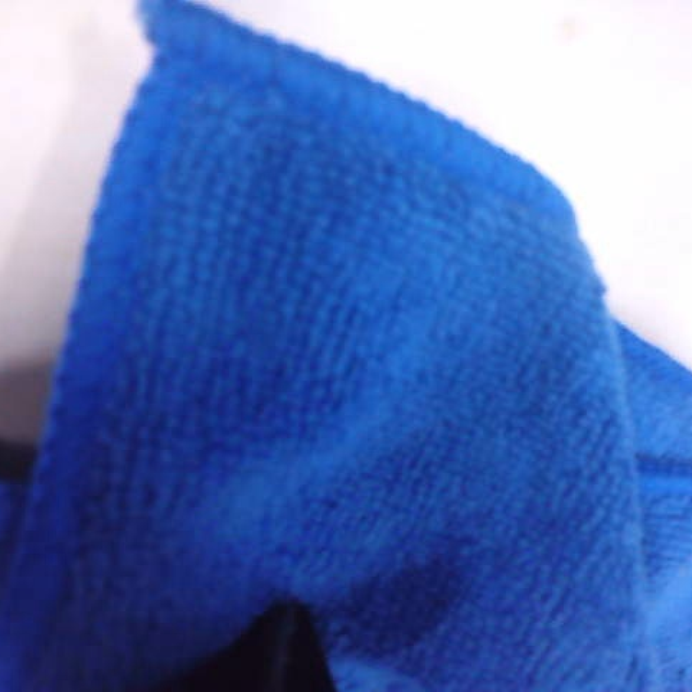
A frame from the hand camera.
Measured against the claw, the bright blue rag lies right.
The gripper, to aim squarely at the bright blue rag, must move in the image up.
